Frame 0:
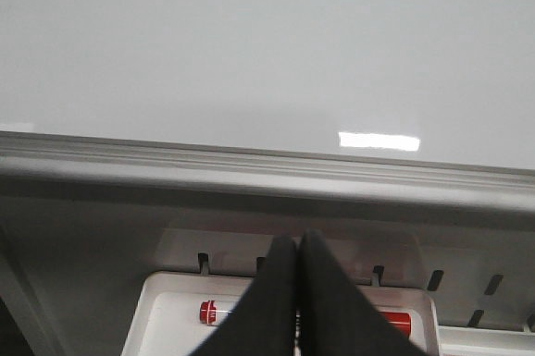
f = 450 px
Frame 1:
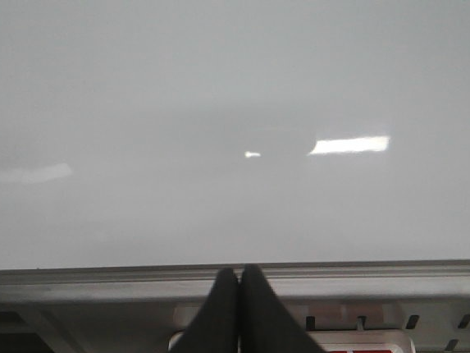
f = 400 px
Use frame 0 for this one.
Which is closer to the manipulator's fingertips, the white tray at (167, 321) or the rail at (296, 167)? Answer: The rail
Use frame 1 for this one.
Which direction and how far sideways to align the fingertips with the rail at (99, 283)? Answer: 0.079 meters to the left
